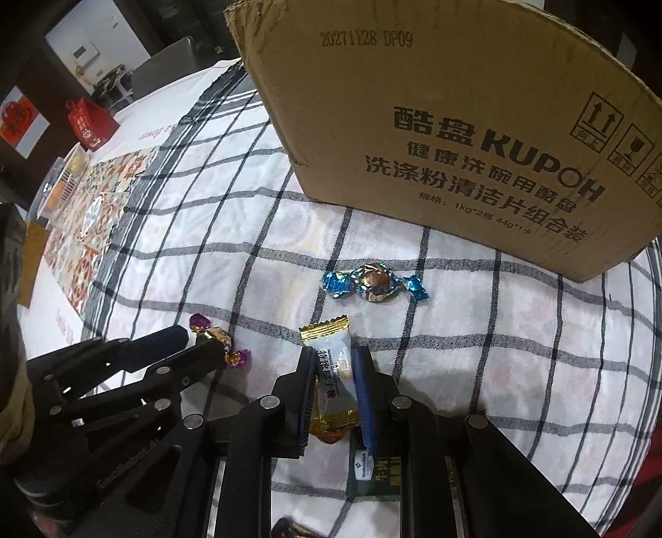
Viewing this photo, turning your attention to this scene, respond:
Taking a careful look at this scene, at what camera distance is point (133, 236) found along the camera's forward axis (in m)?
0.228

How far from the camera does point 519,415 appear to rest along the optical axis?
118 millimetres

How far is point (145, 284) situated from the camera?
0.202 meters

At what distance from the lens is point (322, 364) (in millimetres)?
120

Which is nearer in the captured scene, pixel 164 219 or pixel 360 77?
pixel 360 77

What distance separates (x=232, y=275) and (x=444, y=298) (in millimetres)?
152

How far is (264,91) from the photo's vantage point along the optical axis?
0.300 ft

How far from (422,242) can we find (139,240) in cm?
28.8

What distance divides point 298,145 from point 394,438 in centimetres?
14.4

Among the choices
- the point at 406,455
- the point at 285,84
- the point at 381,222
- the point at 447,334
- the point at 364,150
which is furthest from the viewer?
the point at 381,222

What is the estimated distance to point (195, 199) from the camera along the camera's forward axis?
8.65 inches

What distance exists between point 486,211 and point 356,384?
11.3cm

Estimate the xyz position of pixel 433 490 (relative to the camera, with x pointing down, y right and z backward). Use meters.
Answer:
(0.049, 0.023, -0.043)

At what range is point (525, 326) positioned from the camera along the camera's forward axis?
13.5cm

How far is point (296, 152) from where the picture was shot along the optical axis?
0.435 feet

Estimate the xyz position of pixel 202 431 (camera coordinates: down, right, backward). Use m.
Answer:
(0.045, -0.041, -0.061)

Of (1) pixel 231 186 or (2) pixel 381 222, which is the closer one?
(2) pixel 381 222

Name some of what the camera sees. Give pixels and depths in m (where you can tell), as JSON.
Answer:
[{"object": "white basket", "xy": [70, 178]}, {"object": "red box", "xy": [89, 122]}, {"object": "blue-wrapped candy", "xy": [375, 282], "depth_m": 0.148}, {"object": "dark green packet", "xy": [372, 472], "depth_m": 0.116}, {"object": "white snack packet", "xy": [336, 364], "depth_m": 0.120}, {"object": "tall cardboard box", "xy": [455, 124], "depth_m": 0.078}]
